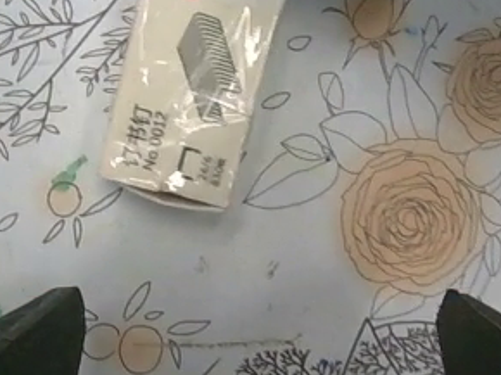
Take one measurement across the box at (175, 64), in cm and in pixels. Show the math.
Actual size: about 2.9 cm
Edges: (128, 51), (258, 88)
Size in the image = sqrt((258 - 128)^2 + (88 - 51)^2) = 135 px
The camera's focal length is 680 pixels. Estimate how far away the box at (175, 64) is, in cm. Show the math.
Distance = focal length * actual size / size in the image = 680 * 2.9 / 135 = 14.6 cm
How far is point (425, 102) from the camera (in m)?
0.176
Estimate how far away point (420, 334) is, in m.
0.183
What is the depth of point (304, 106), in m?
0.171
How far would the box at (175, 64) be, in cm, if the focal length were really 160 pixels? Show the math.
Distance = focal length * actual size / size in the image = 160 * 2.9 / 135 = 3.4 cm
